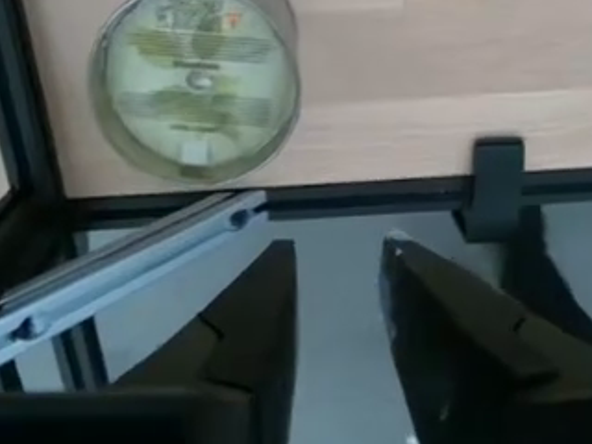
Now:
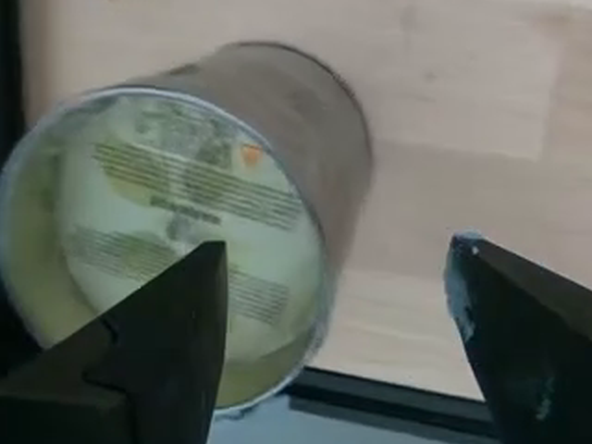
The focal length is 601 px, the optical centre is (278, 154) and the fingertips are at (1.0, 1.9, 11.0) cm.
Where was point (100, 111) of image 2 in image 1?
[130, 12]
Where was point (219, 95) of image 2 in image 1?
out of view
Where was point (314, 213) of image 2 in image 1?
[283, 44]
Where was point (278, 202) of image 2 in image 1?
[254, 46]
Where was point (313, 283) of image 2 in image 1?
[285, 91]
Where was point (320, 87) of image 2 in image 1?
out of view
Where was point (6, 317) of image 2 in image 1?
[55, 199]
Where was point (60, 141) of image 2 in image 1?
[108, 36]
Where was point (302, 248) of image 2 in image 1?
[275, 71]
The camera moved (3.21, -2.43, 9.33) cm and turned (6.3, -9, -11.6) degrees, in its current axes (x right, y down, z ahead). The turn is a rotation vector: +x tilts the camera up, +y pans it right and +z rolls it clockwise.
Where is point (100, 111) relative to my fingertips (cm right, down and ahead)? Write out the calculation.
Match in image 1: (130, 12)
Lens distortion: small
With the camera's turn undone = (130, 12) rotated by (-6.3, 9, 11.6) degrees = (252, 66)
Disparity in x = 252 - 100 = 152 px
Pixels from centre = 252 - 278 = -26 px
Depth = (focal length * move right - pixels from centre * move ahead) / disparity = (601 * 3.21 - (-26) * 9.33) / 152 = (1929.21 - (-242.58)) / 152 = 2171.79 / 152 = 14.3 cm
Right of the camera = (x - centre x) * depth / focal length = (100 - 278) * 14.3 / 601 = -4.2 cm
Down from the camera = (y - centre y) * depth / focal length = (111 - 154) * 14.3 / 601 = -1.0 cm
From the fingertips = (right, down, depth) - fingertips = (-4.2, -1.0, 14.3) - (1.0, 1.9, 11.0) = (-5.2, -2.9, 3.3) cm
Would closing now pinch that exact spot? no
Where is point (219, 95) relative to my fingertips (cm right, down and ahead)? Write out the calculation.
Match in image 1: out of view, so can't triangulate
Depth ~ 12.9 cm
Right of the camera = (x - centre x) * depth / focal length = (219 - 278) * 12.9 / 601 = -1.3 cm
Down from the camera = (y - centre y) * depth / focal length = (95 - 154) * 12.9 / 601 = -1.3 cm
From the fingertips = (right, down, depth) - fingertips = (-1.3, -1.3, 12.9) - (1.0, 1.9, 11.0) = (-2.3, -3.2, 1.9) cm
Would closing now pinch that exact spot? no
